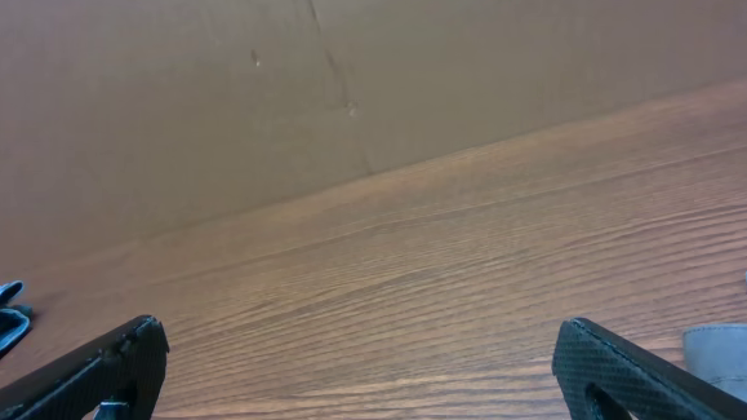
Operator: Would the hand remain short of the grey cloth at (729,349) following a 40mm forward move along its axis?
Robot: Yes.
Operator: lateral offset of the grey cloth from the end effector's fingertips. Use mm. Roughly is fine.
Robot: 201 to the right
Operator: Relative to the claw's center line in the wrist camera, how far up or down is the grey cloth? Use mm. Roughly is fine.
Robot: 104 down
